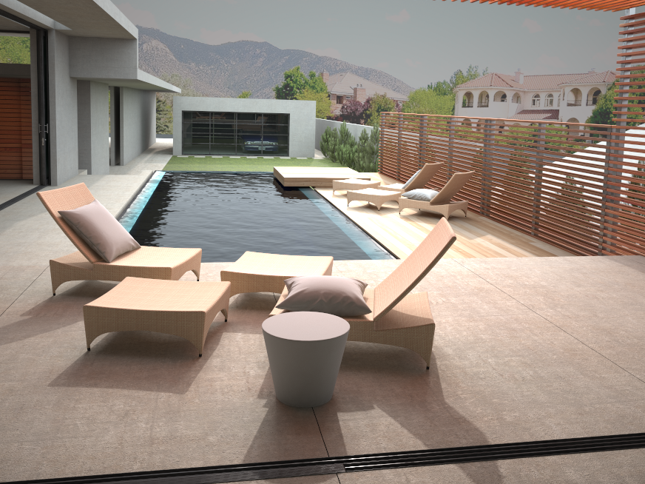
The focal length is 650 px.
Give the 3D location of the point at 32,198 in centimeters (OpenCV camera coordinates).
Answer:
(-536, -81, 1219)

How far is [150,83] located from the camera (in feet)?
61.0

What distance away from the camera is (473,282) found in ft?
19.8

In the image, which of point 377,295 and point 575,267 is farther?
point 575,267

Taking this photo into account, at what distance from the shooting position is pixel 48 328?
181 inches

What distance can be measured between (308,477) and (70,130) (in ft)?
46.2

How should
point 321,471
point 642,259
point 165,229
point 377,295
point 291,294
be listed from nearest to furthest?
point 321,471 < point 291,294 < point 377,295 < point 642,259 < point 165,229

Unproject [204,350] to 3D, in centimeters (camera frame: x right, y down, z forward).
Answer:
(-75, 68, 427)

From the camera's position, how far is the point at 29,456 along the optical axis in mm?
3012

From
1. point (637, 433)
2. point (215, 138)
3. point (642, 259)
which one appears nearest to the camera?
point (637, 433)

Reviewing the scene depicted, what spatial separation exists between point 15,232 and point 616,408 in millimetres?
8176

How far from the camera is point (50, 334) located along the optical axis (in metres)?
4.49

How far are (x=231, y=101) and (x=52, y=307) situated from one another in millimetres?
26899

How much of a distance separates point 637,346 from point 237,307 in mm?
2893

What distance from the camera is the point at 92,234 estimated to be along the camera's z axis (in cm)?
528

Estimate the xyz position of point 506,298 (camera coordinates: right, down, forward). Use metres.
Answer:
(1.55, 0.47, 5.55)

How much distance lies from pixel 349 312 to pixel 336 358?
2.02 ft

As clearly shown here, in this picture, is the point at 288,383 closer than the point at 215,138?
Yes

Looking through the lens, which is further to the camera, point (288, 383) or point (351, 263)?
point (351, 263)

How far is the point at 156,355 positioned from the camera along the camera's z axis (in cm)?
417

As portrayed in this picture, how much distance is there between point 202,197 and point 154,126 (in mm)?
27309

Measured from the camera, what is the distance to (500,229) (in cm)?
1039

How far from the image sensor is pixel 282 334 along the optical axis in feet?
11.3
